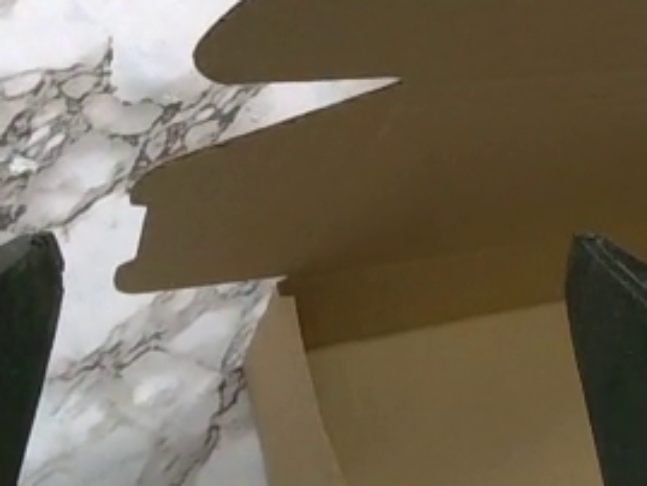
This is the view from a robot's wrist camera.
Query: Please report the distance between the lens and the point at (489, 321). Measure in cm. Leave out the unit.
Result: 30.6
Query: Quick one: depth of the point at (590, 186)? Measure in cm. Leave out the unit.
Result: 24.0
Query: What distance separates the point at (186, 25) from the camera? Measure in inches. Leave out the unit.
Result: 13.2
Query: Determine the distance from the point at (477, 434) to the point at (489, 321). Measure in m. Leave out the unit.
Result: 0.036
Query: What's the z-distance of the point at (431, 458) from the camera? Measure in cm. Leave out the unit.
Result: 28.4
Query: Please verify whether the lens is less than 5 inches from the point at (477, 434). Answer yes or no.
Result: No
